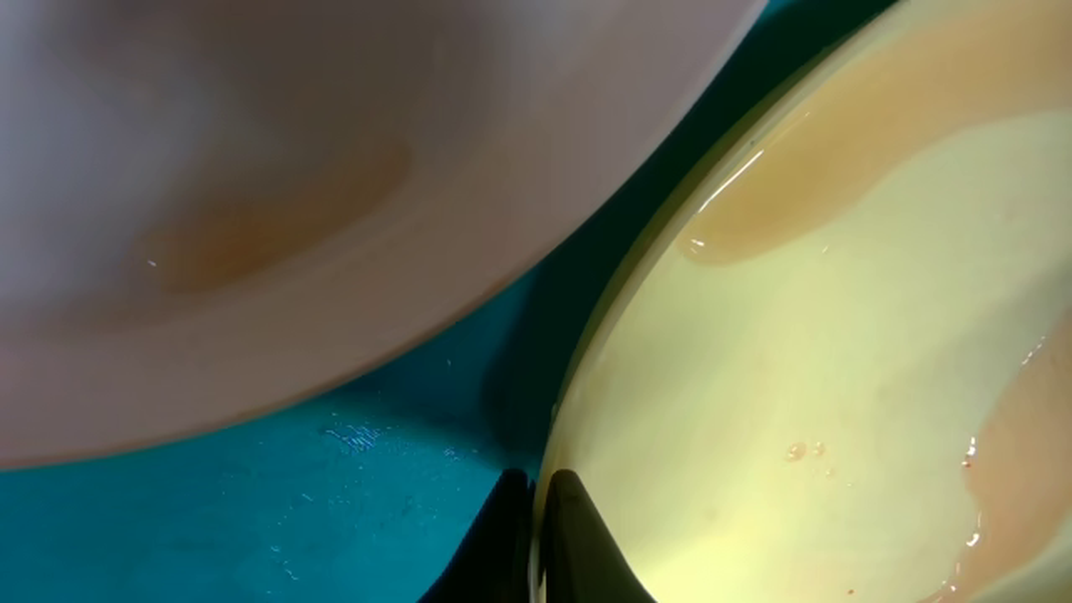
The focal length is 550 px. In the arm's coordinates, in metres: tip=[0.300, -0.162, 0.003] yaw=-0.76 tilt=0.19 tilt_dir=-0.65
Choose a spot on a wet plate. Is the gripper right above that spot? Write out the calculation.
Wet plate: pixel (838, 369)
Where the gripper would land: (527, 469)
Gap right in the image: about 0.061 m
Gap up in the image: about 0.016 m
Image right, in the arm's axes = (cos(yaw), sin(yaw)) = (cos(-0.76), sin(-0.76)) = (0.725, -0.689)
Image up, in the arm's axes = (-sin(yaw), cos(yaw)) = (0.689, 0.725)
Move = gap right * image right + gap up * image up = 0.061 * (0.725, -0.689) + 0.016 * (0.689, 0.725) = (0.055, -0.030) m
Goal = tip + move = (0.300, -0.162) + (0.055, -0.030) = (0.355, -0.192) m
Distance to move = sqrt(0.055^2 + (-0.030)^2) = 0.063 m
Lined up (within 0.02 m)? 0.063 >= 0.02, so no
